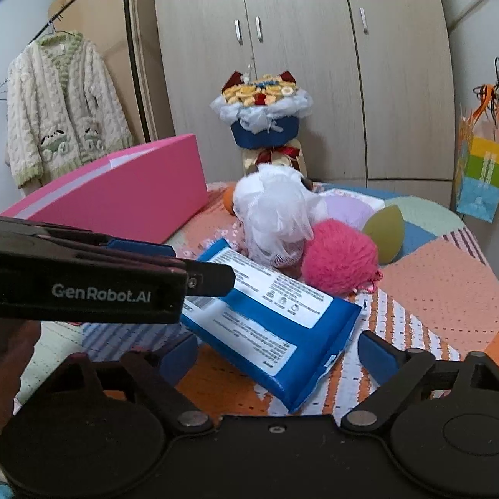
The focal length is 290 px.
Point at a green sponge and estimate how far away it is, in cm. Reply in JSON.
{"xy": [384, 234], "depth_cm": 23.5}
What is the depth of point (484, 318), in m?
0.172
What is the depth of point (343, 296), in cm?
20.8
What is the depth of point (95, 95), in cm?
84.1
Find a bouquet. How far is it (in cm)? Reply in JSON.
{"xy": [265, 111], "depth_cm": 64.8}
